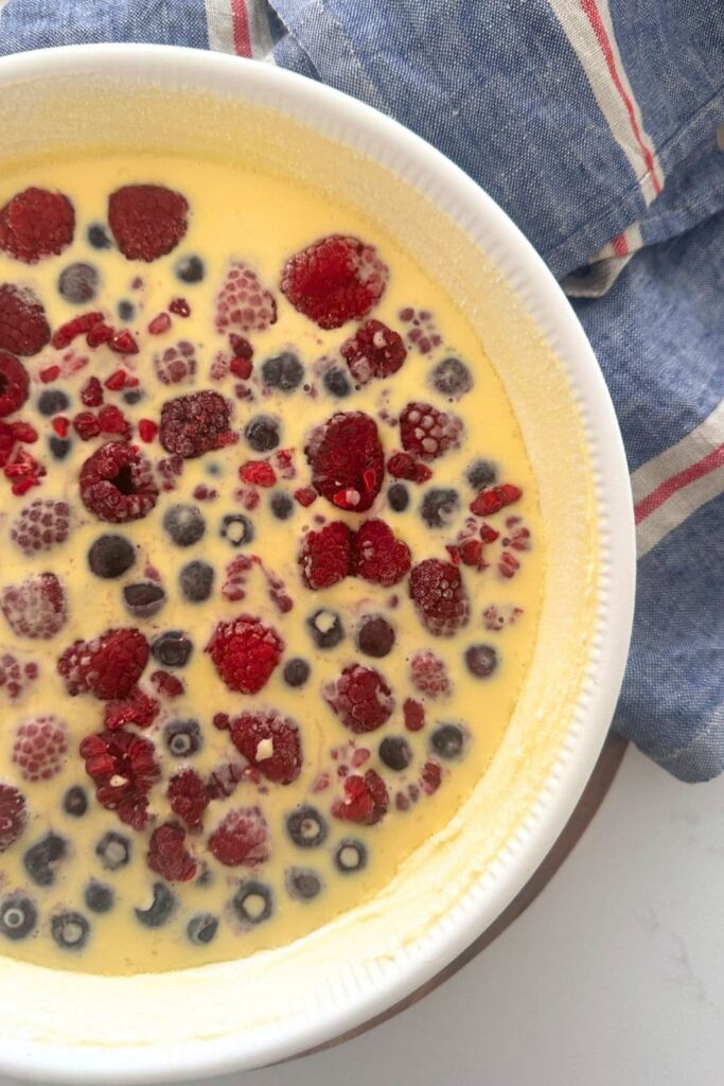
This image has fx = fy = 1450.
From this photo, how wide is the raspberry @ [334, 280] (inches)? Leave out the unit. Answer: 0.8
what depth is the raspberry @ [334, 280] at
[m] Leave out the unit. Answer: 0.335
